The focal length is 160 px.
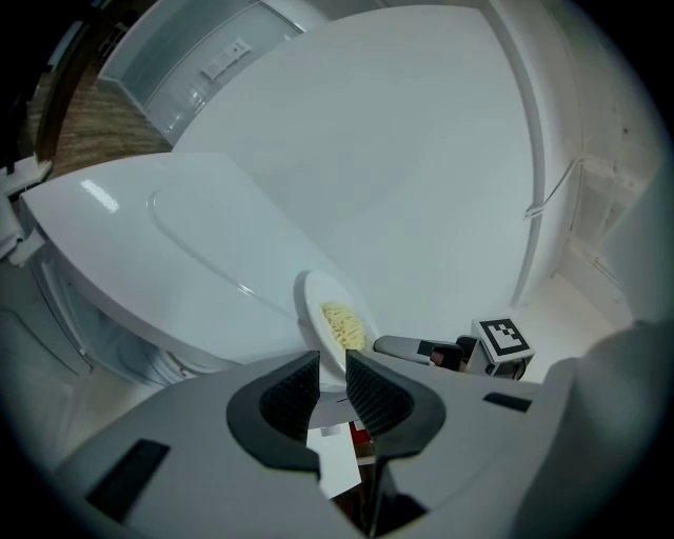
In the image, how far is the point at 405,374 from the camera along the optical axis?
0.222ft

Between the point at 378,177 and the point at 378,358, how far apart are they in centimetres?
44.8

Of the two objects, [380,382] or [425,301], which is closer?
[380,382]

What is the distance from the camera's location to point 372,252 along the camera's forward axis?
1.731ft

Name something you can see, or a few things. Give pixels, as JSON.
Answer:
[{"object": "plate", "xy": [317, 291]}]

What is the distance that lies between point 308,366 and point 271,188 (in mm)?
418

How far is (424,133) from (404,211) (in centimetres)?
24.3

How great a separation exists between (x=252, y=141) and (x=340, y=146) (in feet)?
0.712

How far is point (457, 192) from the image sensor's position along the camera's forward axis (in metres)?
0.444

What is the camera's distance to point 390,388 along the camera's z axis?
0.064m

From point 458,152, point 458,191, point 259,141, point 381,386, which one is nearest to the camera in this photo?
point 381,386

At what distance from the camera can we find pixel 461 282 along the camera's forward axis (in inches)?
25.41

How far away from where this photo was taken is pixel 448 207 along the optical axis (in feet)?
1.547

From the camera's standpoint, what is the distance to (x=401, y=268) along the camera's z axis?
0.579 m

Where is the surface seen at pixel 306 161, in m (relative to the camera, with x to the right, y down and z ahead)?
(-0.072, -0.274, 0.346)

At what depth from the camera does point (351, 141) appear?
1.093 feet

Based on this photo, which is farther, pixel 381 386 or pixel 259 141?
pixel 259 141

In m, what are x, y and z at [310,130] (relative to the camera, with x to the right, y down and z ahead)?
(-0.062, -0.340, 0.304)
